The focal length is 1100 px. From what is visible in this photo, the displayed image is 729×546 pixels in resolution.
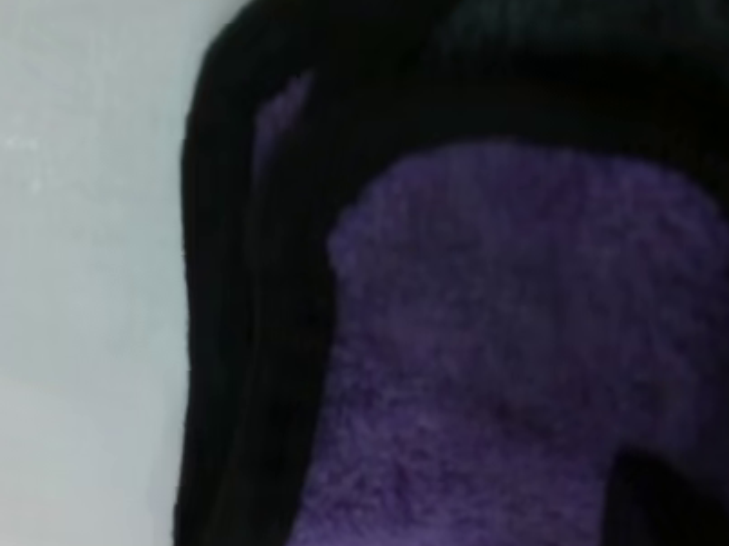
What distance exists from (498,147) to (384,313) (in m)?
0.02

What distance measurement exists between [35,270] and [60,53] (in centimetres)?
3.1

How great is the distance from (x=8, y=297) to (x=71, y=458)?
2.8cm

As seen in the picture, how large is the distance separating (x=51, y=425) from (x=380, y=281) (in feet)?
0.18

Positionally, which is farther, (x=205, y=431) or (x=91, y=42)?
(x=205, y=431)

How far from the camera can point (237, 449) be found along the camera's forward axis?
0.13m

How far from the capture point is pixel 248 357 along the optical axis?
13.3 cm

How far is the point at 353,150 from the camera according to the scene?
0.401ft

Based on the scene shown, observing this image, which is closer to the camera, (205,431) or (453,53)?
(453,53)

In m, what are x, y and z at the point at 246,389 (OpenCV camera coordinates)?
(-0.014, 0.014, 0.132)

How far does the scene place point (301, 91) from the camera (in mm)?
122

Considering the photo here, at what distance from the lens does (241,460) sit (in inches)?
5.26

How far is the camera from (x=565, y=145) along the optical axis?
4.66 inches

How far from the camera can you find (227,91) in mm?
121

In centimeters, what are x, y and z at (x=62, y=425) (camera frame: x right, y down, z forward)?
(-4.2, 2.1, 15.1)

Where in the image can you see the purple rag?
[514, 335]

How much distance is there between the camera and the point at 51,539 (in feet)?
0.54

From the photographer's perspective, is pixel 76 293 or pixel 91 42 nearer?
pixel 91 42
